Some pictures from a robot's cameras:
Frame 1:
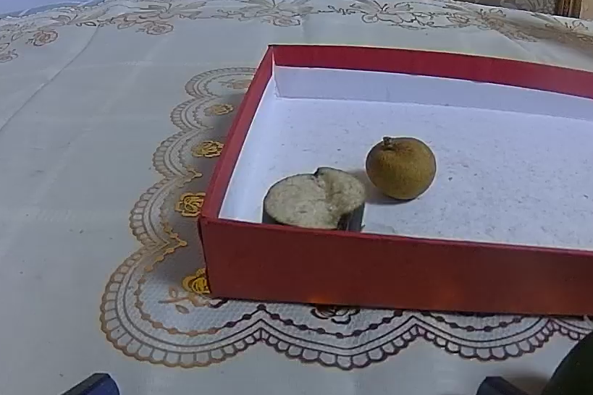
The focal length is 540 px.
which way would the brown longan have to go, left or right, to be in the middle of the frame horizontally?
left
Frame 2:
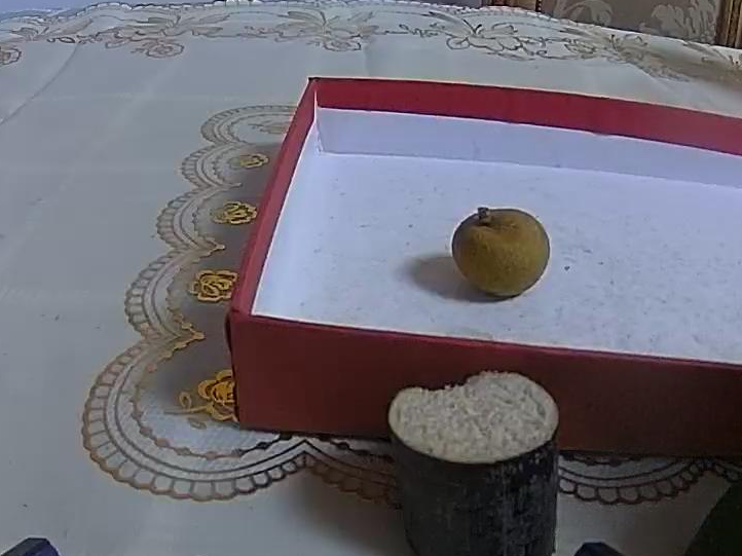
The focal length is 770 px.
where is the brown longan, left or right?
right
